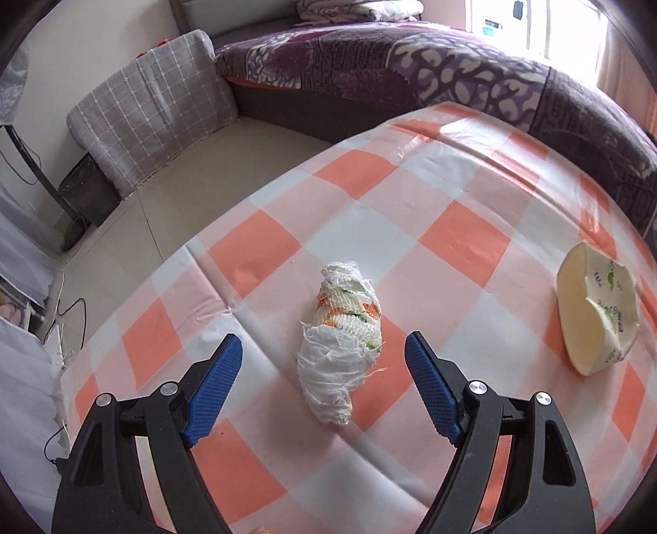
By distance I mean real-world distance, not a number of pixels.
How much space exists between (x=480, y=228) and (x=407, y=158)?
9.4cm

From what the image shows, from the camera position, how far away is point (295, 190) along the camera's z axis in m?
0.21

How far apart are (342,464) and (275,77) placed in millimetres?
855

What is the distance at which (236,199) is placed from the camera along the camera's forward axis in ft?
2.14

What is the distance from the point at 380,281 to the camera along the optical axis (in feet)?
0.50

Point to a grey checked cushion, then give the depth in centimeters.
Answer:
(152, 111), 68.0 centimeters

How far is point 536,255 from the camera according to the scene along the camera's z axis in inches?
5.55

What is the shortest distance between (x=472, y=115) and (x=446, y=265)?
280mm

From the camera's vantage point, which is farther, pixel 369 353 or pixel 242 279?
pixel 242 279

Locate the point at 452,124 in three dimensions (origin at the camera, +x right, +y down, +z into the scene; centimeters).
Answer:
(15.5, -17.7, 23.7)

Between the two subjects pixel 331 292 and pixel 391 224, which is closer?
pixel 331 292

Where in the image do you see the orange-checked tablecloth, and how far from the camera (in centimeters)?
[460,230], 16.2 centimeters

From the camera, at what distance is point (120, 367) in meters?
0.14

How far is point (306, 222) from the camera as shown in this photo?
18.6 cm

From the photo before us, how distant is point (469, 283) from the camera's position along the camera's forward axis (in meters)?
0.14

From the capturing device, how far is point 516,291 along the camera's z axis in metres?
0.13

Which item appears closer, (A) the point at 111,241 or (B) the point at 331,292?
(B) the point at 331,292

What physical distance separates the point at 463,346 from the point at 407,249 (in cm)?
7.2

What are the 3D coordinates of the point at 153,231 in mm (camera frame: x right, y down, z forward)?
(-528, -126, 651)
